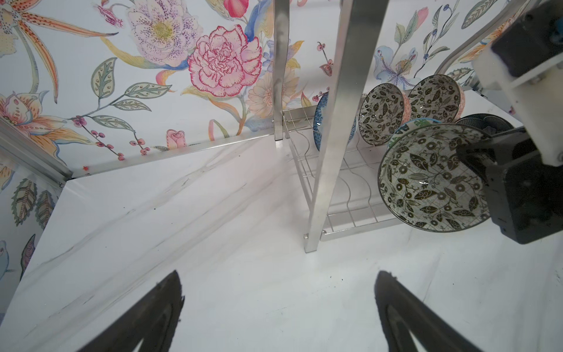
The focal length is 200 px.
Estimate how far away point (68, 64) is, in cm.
35.0
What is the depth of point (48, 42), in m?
0.323
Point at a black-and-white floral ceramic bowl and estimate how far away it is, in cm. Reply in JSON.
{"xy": [431, 189], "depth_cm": 24.5}
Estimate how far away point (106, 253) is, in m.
0.352
